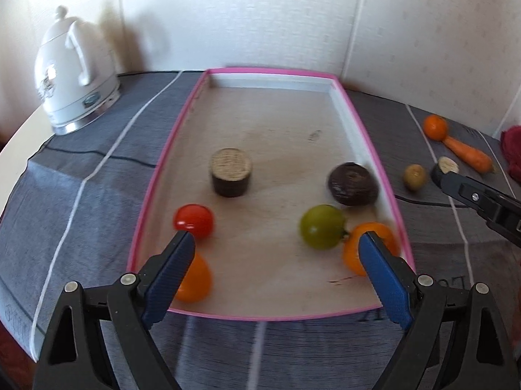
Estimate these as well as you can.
If the box drawn around the carrot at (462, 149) is expanded until it covers the cut eggplant stub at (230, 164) too, which vertical edge of the box stays where it was, the left or right one?
right
Would a rightward swipe starting at the cut eggplant stub, as seen by the camera, head toward the carrot?
yes
